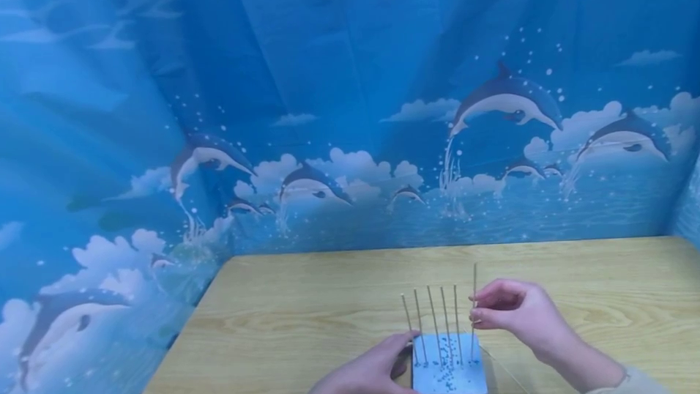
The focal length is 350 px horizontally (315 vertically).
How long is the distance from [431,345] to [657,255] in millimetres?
513

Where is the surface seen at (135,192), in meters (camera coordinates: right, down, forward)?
(-0.328, -0.007, 0.582)

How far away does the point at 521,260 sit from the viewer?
669mm

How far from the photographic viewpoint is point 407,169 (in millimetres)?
654

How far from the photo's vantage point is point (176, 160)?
66.7 cm

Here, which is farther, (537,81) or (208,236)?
(208,236)

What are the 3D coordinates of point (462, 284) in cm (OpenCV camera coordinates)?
(22.1, 19.1, 65.7)

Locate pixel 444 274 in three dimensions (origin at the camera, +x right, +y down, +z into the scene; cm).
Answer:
(19.1, 17.2, 68.0)

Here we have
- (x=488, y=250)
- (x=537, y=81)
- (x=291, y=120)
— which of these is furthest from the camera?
(x=488, y=250)

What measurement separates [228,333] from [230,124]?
429mm

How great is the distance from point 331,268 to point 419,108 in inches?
16.09

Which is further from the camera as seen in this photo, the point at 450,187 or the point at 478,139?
the point at 450,187

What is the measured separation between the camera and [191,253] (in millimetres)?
744

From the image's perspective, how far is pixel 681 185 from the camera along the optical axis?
0.61 meters

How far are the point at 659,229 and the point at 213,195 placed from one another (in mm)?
935

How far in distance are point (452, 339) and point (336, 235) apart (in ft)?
1.15

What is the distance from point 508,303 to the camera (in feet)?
1.38

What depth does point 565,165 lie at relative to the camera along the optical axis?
0.61 m

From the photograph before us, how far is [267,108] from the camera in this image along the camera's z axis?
2.118 ft

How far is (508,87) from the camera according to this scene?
1.803 ft

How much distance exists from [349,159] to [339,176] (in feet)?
0.14

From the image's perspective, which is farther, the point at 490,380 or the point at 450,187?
the point at 450,187

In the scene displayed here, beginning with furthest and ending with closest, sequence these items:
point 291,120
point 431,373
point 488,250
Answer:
point 488,250
point 291,120
point 431,373
